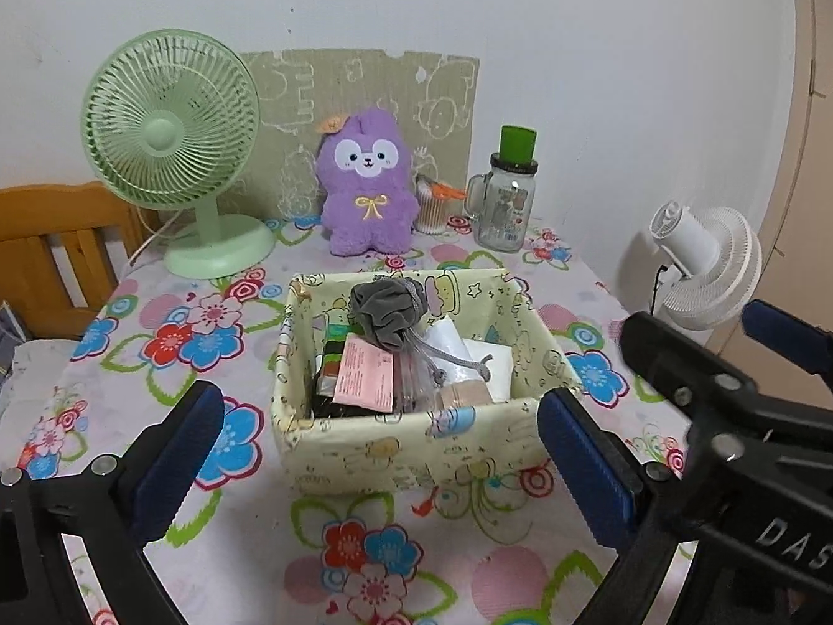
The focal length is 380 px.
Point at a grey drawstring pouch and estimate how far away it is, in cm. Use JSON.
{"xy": [384, 317], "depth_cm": 28.2}
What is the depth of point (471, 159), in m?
0.63
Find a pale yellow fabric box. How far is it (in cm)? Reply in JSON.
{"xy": [411, 453], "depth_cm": 21.2}
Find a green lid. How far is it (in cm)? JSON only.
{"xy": [517, 145], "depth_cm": 48.8}
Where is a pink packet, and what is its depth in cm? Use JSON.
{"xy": [366, 374], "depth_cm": 26.6}
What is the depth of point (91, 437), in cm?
25.6
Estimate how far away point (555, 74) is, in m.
0.55
